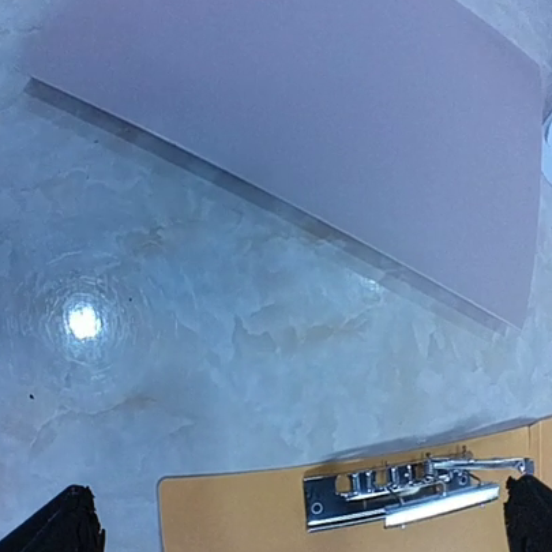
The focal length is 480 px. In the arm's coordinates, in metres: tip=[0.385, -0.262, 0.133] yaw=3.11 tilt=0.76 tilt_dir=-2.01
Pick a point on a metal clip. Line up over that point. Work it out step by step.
Metal clip: at (406, 492)
Spot straight below the gripper: (202, 445)
Gap right in the image ~ 0.098 m
Gap up in the image ~ -0.030 m
Image right, in the arm's axes = (cos(yaw), sin(yaw)) = (cos(3.11), sin(3.11)) = (-1.000, 0.032)
Image up, in the arm's axes = (-sin(yaw), cos(yaw)) = (-0.032, -1.000)
Move = gap right * image right + gap up * image up = 0.098 * (-1.000, 0.032) + (-0.030) * (-0.032, -1.000) = (-0.097, 0.033) m
New position = tip + move = (0.385, -0.262) + (-0.097, 0.033) = (0.288, -0.229) m
Distance to move = sqrt((-0.097)**2 + 0.033**2) = 0.102 m
Already lined up (within 0.02 m)? 0.102 >= 0.02, so no
